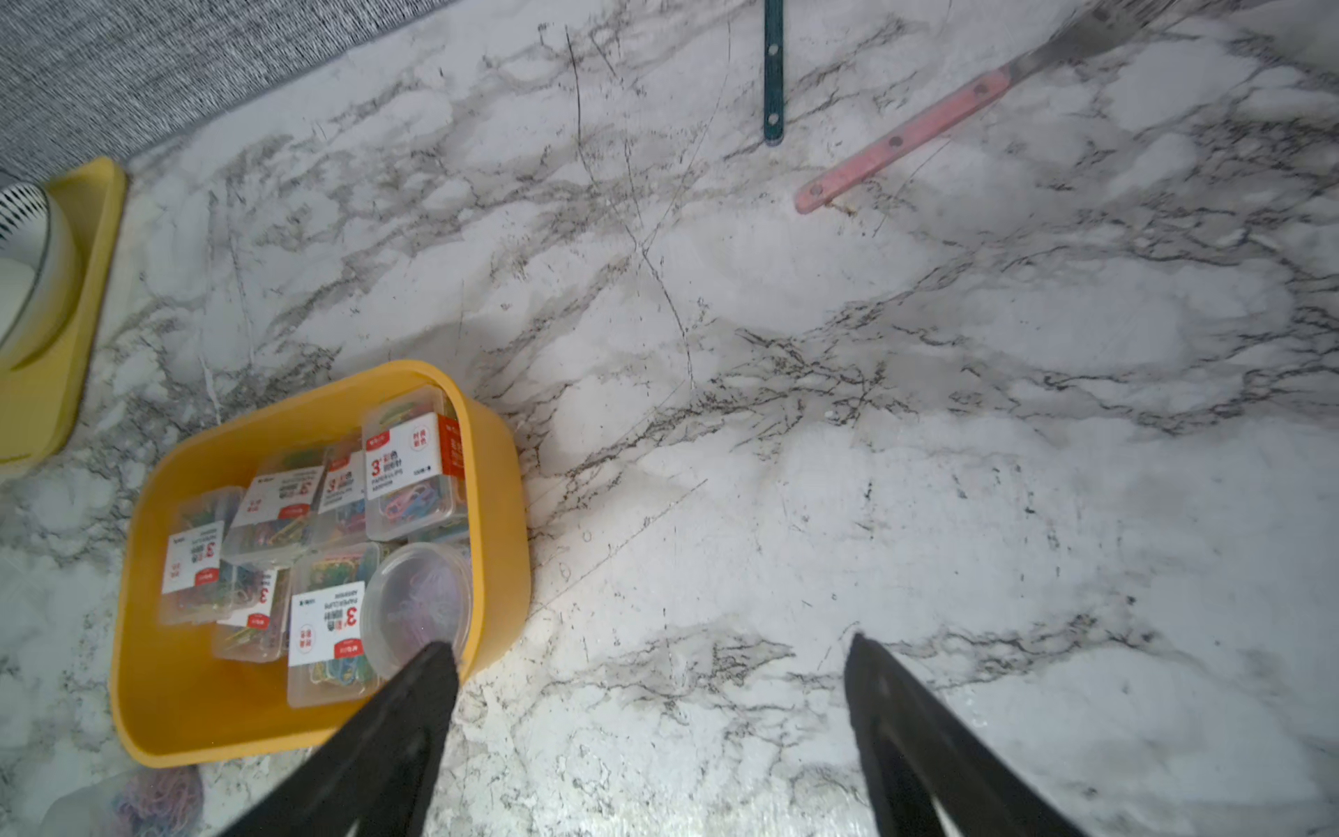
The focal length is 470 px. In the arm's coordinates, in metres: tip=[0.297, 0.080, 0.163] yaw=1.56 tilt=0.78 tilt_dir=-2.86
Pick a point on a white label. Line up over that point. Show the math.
White label: pixel (323, 629)
Going straight down, the gripper lands at: (739, 600)
Gap right in the picture: about -0.209 m
Gap up in the picture: about -0.015 m
Picture right, in the arm's axes = (cos(yaw), sin(yaw)) = (cos(1.56), sin(1.56)) = (0.011, 1.000)
Picture up, in the arm's axes = (-sin(yaw), cos(yaw)) = (-1.000, 0.011)
Move = gap right * picture right + gap up * picture up = -0.209 * (0.011, 1.000) + (-0.015) * (-1.000, 0.011) = (0.013, -0.209) m
Goal = tip + move = (0.297, 0.080) + (0.013, -0.209) = (0.310, -0.129) m
Length of the move = sqrt(0.013^2 + (-0.209)^2) = 0.209 m
Lined up already (within 0.02 m)? 0.209 >= 0.02, so no
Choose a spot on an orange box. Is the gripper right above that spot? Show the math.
Orange box: pixel (197, 707)
Going straight down, the gripper lands at: (739, 600)
Gap right in the picture: about -0.310 m
Gap up in the picture: about -0.061 m
Picture right, in the arm's axes = (cos(yaw), sin(yaw)) = (cos(1.56), sin(1.56)) = (0.011, 1.000)
Picture up, in the arm's axes = (-sin(yaw), cos(yaw)) = (-1.000, 0.011)
Move = gap right * picture right + gap up * picture up = -0.310 * (0.011, 1.000) + (-0.061) * (-1.000, 0.011) = (0.058, -0.311) m
Goal = tip + move = (0.297, 0.080) + (0.058, -0.311) = (0.355, -0.231) m
Length of the move = sqrt(0.058^2 + (-0.311)^2) = 0.316 m
Lined up (within 0.02 m)? 0.316 >= 0.02, so no
